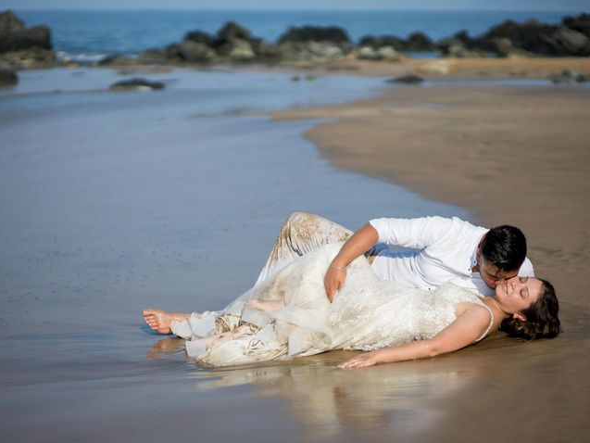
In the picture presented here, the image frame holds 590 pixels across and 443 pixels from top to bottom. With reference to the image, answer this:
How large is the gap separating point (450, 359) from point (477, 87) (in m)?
17.8

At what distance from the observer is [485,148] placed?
11.9m

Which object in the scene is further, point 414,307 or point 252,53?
point 252,53

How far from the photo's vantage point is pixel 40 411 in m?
3.96

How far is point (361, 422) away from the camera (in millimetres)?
3686

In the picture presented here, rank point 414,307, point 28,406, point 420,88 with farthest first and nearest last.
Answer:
point 420,88 → point 414,307 → point 28,406

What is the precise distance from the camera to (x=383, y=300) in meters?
4.88

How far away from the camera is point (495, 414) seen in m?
3.72

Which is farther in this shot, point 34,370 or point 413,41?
point 413,41

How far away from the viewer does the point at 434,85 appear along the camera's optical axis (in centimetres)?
2288

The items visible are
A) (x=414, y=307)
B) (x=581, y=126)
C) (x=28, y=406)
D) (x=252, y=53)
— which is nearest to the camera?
(x=28, y=406)

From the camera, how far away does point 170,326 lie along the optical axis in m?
5.40

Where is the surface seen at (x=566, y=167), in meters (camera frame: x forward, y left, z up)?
(10.34, -3.29, 0.66)

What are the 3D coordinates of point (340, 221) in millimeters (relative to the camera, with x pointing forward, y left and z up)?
(8258, -439, 4)

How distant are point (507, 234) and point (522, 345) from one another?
78 cm

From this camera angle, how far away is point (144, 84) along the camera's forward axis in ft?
76.6

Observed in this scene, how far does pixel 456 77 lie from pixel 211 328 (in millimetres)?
22182

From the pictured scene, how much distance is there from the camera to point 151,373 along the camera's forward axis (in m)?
4.64

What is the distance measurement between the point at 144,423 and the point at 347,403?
923 mm

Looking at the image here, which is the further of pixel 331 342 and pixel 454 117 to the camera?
pixel 454 117

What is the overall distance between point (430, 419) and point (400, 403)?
0.23 metres

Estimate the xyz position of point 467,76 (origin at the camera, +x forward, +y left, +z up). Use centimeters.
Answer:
(2628, -531, 447)

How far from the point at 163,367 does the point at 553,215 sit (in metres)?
4.68
